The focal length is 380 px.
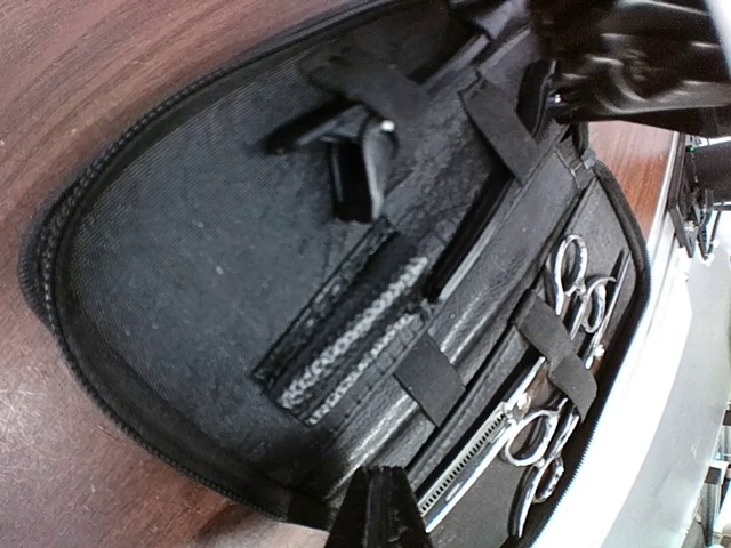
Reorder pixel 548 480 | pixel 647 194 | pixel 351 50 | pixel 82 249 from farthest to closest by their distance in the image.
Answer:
pixel 647 194 → pixel 548 480 → pixel 351 50 → pixel 82 249

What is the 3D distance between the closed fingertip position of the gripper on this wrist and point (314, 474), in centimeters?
1.9

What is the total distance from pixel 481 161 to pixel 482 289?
0.144 ft

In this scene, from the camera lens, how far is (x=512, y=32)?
0.13 meters

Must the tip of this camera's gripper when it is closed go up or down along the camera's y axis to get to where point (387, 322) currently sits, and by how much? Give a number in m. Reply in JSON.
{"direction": "up", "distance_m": 0.043}

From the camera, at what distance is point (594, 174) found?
0.17 m

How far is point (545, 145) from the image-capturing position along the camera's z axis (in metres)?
0.14

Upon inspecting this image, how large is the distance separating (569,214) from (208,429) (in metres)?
0.17

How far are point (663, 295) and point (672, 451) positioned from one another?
172 mm

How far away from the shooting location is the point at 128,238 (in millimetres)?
75

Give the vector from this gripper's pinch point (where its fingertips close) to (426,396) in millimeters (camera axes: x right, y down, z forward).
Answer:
(15, -18, 24)

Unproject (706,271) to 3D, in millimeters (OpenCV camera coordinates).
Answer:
(391, -17, 338)

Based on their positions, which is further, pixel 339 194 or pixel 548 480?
pixel 548 480

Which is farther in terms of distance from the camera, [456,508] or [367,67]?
[456,508]

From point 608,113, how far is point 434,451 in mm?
141

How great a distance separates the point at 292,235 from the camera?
0.09 meters

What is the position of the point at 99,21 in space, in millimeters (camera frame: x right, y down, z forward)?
(-83, -80, 76)

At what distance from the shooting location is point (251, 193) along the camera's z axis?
0.288 ft

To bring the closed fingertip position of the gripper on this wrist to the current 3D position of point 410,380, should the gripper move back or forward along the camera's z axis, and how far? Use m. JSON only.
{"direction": "forward", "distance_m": 0.020}

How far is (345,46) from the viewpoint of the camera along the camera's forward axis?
9.3cm

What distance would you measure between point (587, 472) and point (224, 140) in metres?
0.24

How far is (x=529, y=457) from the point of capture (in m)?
0.14

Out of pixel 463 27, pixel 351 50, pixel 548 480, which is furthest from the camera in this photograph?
pixel 548 480

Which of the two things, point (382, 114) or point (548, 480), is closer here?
point (382, 114)

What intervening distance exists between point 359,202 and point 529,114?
88 mm

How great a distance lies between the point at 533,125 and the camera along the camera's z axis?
0.13 meters

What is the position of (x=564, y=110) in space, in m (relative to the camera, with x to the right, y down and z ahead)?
(0.080, -0.075, 0.138)
